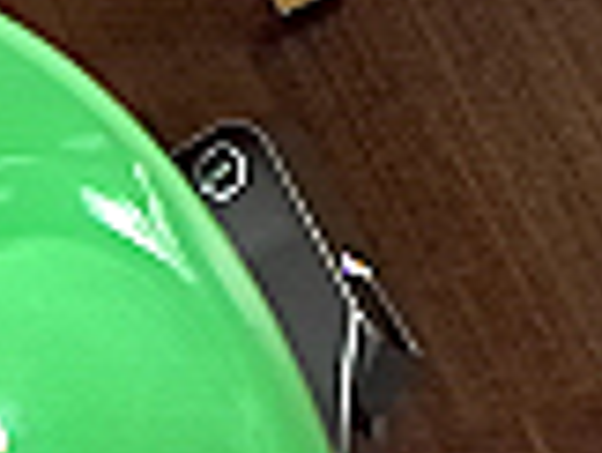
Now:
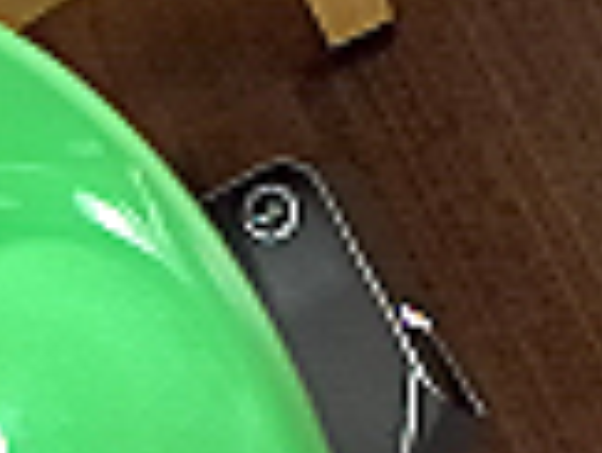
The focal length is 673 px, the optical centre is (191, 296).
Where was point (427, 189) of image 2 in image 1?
[373, 150]
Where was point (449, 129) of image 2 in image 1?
[393, 92]
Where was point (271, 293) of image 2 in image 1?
hidden
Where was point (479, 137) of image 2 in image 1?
[420, 99]
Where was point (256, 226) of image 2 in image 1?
[210, 186]
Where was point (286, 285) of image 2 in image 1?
[235, 238]
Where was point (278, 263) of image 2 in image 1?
[228, 217]
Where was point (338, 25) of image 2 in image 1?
out of view
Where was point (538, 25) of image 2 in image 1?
out of view
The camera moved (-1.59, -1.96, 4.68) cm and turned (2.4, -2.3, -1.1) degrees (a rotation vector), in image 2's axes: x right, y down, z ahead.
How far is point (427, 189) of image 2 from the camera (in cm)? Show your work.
In image 1: (373, 150)
Lens distortion: small
With the camera's turn undone = (373, 150) rotated by (-2.4, 2.3, 1.1) degrees = (403, 182)
Parallax in x = 403 - 427 = -24 px
Pixels from centre = 403 - 191 = 212 px
Depth = (focal length * move right - pixels from centre * move ahead) / parallax = (673 * (-1.59) - 212 * 4.68) / (-24) = (-1070.07 - 992.16) / (-24) = -2062.23 / (-24) = 85.9 cm
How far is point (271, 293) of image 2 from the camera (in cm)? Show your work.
In image 1: hidden, so can't triangulate
Depth: about 64.1 cm
